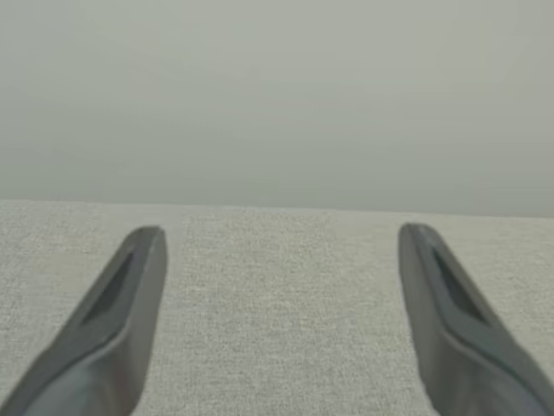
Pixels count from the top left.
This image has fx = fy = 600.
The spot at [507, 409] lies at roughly 73 millimetres from the camera.
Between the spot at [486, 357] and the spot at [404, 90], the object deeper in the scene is the spot at [404, 90].
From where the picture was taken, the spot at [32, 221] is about 425 millimetres away.
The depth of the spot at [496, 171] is 725 millimetres.
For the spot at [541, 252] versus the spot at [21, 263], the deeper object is the spot at [541, 252].
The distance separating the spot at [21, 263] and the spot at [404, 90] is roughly 460 millimetres.
